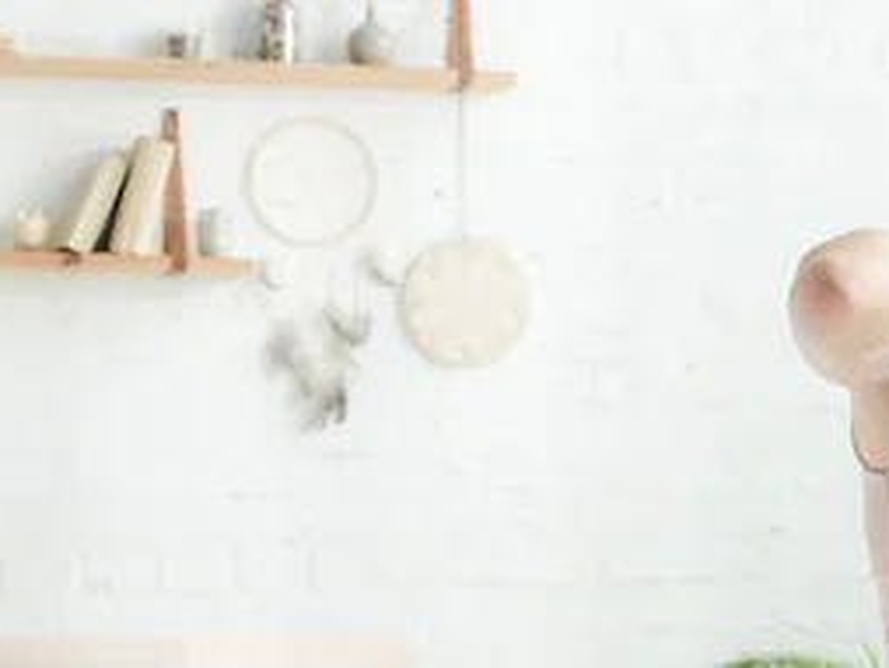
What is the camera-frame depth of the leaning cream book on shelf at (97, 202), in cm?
411.3
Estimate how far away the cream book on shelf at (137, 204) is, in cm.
412.5
